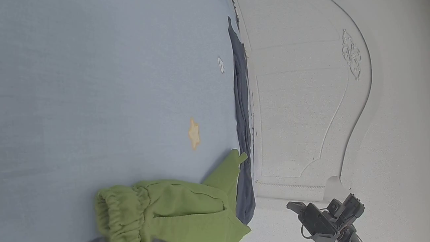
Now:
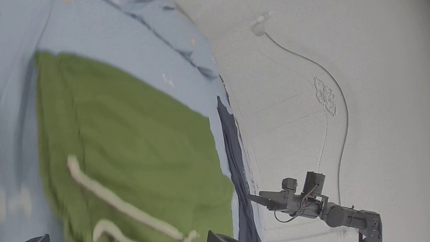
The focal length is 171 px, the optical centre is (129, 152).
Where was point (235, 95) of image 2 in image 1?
[246, 21]
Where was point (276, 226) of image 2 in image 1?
[268, 181]
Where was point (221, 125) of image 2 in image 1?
[233, 56]
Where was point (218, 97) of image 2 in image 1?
[228, 19]
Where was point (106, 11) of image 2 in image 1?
out of view
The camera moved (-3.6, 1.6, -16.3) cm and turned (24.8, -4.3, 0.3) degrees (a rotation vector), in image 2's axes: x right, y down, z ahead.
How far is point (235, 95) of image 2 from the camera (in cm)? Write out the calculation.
Same point in image 1: (246, 21)
Lens distortion: too large to triangulate
Depth ≈ 96.8 cm
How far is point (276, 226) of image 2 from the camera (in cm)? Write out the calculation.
Same point in image 1: (268, 181)
Lens distortion: too large to triangulate
Depth ≈ 69.1 cm
